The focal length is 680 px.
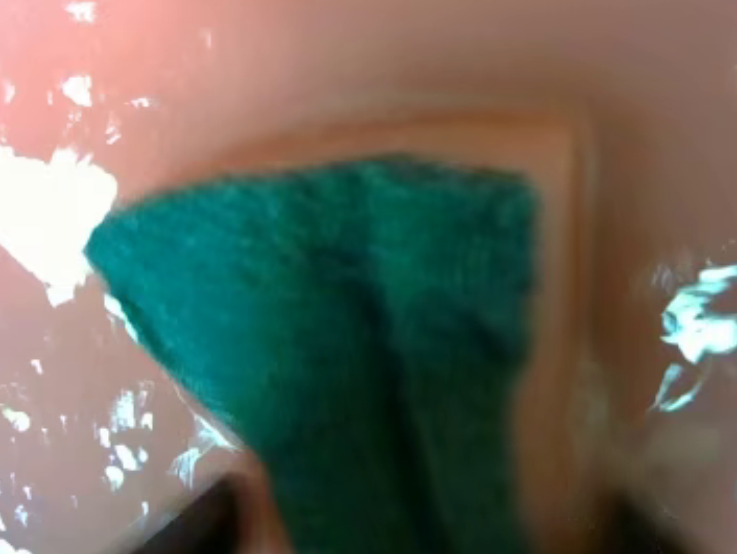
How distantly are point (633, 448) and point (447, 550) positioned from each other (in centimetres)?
2.7

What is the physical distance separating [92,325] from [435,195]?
5.5cm

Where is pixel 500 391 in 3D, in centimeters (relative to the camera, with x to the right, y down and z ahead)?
(1.5, 1.3, 7.5)

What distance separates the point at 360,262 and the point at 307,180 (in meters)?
0.01

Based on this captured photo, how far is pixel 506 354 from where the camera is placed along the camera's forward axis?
0.07 meters

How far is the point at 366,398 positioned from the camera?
76 millimetres

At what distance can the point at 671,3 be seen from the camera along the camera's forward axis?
0.243 feet

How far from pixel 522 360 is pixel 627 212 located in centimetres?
2.2

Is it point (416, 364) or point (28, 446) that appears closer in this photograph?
point (416, 364)

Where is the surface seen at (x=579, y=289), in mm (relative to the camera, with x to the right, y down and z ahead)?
(25, 2, 80)

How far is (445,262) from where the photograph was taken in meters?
0.07

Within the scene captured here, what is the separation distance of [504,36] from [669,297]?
37 millimetres

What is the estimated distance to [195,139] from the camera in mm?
89

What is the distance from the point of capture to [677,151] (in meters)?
0.08

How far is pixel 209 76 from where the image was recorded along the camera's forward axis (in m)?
0.09

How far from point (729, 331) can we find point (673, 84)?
3.1cm

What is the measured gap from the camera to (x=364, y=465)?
77 millimetres

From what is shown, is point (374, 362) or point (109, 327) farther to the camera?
point (109, 327)

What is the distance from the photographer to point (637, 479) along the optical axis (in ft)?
0.28

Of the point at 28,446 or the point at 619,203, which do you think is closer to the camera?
the point at 619,203

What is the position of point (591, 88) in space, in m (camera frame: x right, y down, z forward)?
(0.026, -0.022, 0.078)
